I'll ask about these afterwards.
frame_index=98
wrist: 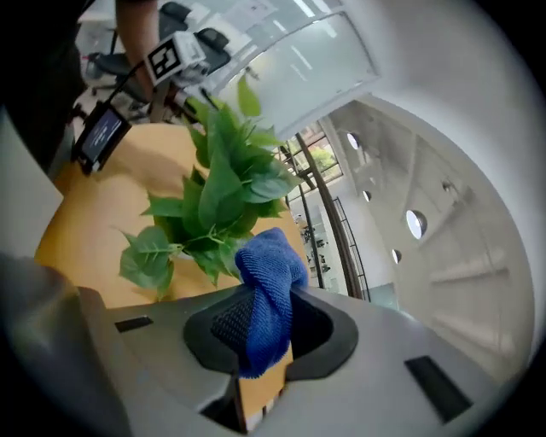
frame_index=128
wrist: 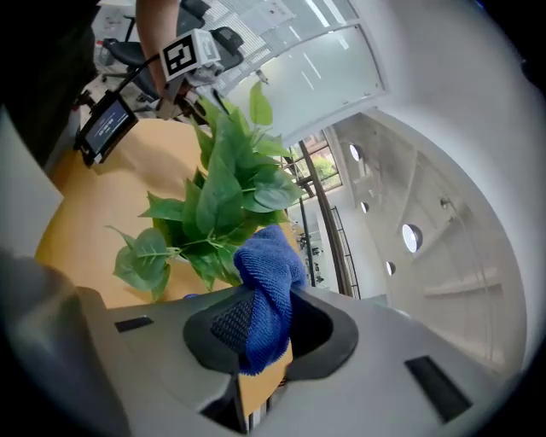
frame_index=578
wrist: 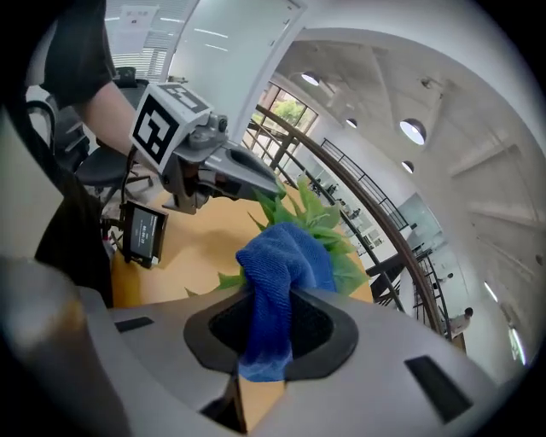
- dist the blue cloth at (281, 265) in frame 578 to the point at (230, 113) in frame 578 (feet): 6
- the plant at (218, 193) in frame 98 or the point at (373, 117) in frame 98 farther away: point at (373, 117) in frame 98
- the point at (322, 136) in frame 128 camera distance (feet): 15
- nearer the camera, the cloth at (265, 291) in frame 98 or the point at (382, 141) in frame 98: cloth at (265, 291) in frame 98
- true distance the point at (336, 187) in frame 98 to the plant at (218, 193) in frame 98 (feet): 26
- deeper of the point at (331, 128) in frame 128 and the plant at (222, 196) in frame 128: point at (331, 128) in frame 128
